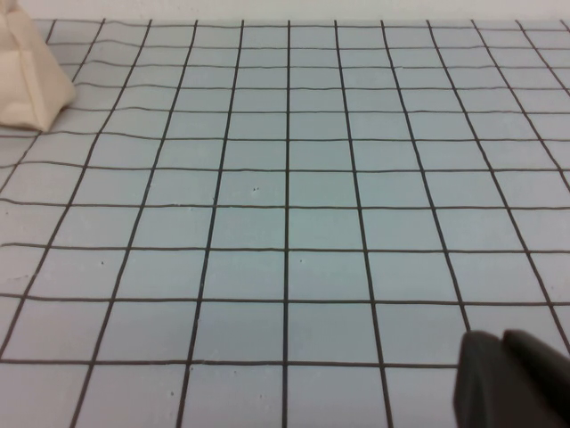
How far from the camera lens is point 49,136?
502mm

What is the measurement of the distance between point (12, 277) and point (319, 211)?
23.0cm

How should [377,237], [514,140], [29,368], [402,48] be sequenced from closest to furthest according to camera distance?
1. [29,368]
2. [377,237]
3. [514,140]
4. [402,48]

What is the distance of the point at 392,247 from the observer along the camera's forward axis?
1.345 feet

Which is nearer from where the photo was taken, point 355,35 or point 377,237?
point 377,237

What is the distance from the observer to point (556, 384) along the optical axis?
0.09 m

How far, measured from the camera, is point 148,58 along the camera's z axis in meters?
0.61

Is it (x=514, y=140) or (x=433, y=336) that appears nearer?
(x=433, y=336)

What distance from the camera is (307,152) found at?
0.49m

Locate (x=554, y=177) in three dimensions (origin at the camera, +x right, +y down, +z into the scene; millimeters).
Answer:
(237, -42, 476)

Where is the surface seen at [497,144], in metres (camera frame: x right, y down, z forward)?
(0.201, -0.077, 0.512)

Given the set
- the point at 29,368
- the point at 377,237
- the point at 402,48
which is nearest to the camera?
the point at 29,368

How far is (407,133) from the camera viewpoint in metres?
0.52

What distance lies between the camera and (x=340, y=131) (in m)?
0.52

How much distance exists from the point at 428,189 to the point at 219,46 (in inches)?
12.70

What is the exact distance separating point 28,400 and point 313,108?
36.7cm

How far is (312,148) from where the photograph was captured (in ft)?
1.64

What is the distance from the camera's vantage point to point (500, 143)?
512 millimetres

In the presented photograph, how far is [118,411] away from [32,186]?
226 millimetres

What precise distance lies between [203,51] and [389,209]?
324 millimetres

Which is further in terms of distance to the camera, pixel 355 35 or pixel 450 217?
pixel 355 35

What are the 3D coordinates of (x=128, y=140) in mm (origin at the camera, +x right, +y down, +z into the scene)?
(-143, -79, 501)

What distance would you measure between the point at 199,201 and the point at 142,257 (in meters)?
0.07
